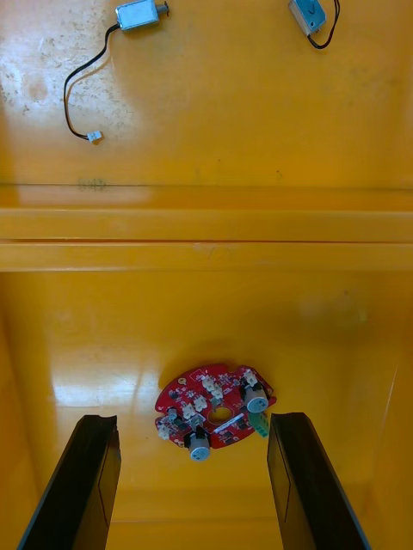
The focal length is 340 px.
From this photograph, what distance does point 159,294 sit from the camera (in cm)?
23.8

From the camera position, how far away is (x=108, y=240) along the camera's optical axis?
16.1 centimetres

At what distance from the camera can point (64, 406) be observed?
0.268m

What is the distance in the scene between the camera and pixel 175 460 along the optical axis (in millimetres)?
289

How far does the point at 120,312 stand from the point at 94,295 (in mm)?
22

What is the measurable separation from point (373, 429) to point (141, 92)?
315 mm

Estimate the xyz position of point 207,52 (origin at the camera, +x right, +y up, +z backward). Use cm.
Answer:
(0.5, 12.3, -19.2)

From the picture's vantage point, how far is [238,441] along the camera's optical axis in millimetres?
278

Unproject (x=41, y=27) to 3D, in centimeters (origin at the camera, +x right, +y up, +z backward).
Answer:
(-8.7, 13.3, -18.6)

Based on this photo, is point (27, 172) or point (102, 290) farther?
point (102, 290)

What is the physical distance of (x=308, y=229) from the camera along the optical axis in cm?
16.1

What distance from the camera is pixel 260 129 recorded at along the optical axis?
207 mm

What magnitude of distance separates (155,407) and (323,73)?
0.827 feet

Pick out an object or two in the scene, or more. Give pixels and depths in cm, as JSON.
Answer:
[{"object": "circuit board", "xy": [215, 406], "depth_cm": 25.7}]

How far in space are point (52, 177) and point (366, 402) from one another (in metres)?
0.292

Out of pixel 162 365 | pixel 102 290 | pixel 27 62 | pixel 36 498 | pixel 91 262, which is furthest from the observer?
pixel 36 498

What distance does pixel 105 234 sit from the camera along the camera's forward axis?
0.160 metres

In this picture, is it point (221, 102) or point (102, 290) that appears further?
point (102, 290)
